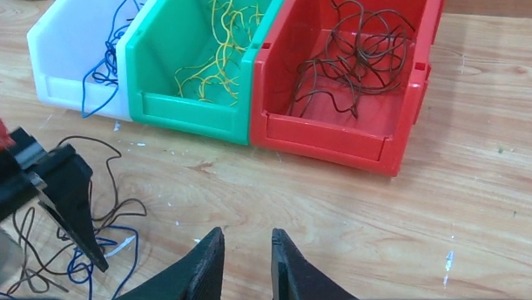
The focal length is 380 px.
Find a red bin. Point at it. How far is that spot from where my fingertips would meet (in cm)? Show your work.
Where the fingertips would meet: pixel (248, 239), depth ≈ 14.9 cm
Red bin: pixel (358, 139), depth ≈ 27.4 cm
Forward = object depth − fingertip depth = 27.4 − 14.9 = 12.5 cm
Right of the fingertips ≈ 7.5 cm
Down from the fingertips ≈ -5.6 cm
Distance = √(forward² + right² + down²) = √(12.5² + 7.5² + (-5.6)²) = 15.6 cm
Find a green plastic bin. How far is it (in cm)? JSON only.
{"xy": [173, 44], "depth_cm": 36.2}
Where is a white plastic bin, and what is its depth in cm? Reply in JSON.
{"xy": [68, 34], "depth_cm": 38.7}
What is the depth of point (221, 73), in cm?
38.1
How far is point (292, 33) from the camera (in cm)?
31.3
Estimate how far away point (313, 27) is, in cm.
35.8
